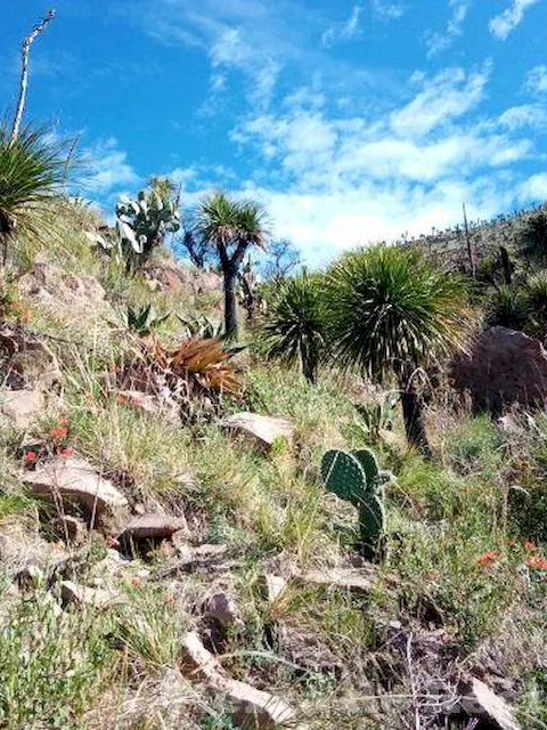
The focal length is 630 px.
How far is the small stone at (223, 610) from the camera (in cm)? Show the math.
Edge pixels: (221, 591), (221, 628)
Real size: about 20.8 cm
Apparent size = 628 - 591 = 37 px
Depth = focal length * real size / apparent size = 630 * 20.8 / 37 = 354.2 cm
